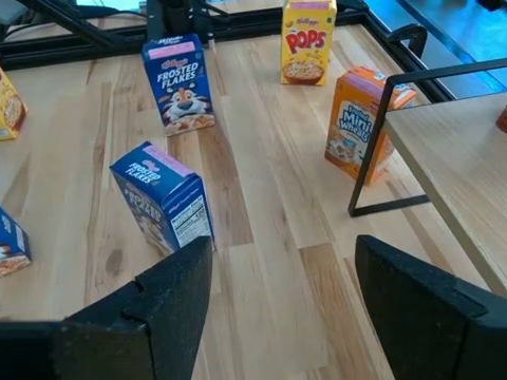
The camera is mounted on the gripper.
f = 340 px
Prompt: How big is the gap between the gripper tips and the blue box at <161, 186>? Roughly is fine.
Response: Estimated at 0.19 metres.

